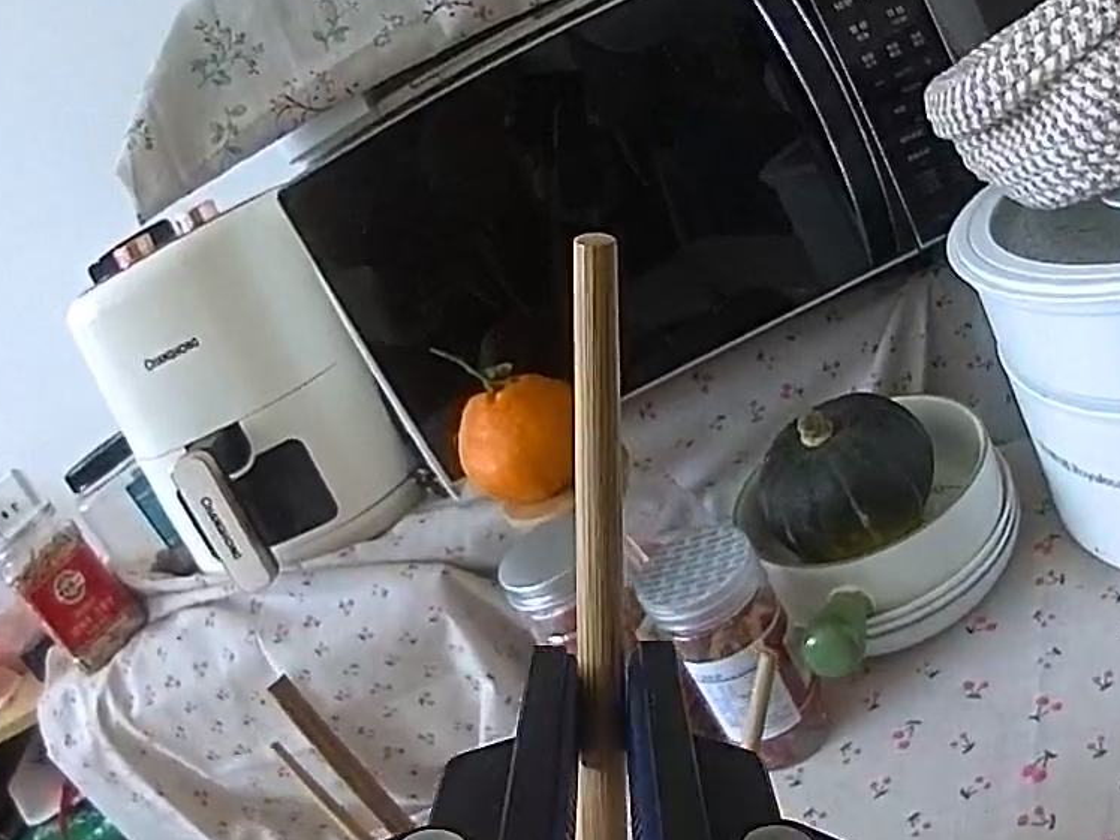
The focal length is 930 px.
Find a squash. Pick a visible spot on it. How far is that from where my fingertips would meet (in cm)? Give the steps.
Where the fingertips would meet: pixel (614, 690), depth ~ 12.9 cm
Squash: pixel (845, 481), depth ~ 46.0 cm
Forward = object depth - fingertip depth = 46.0 - 12.9 = 33.1 cm
Right of the fingertips ~ 12.0 cm
Down from the fingertips ~ -1.4 cm
Straight-line distance = sqrt(forward**2 + right**2 + down**2) = sqrt(33.1**2 + 12.0**2 + (-1.4)**2) = 35.2 cm
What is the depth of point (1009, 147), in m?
0.38
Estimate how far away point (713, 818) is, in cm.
8.7
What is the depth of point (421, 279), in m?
0.59
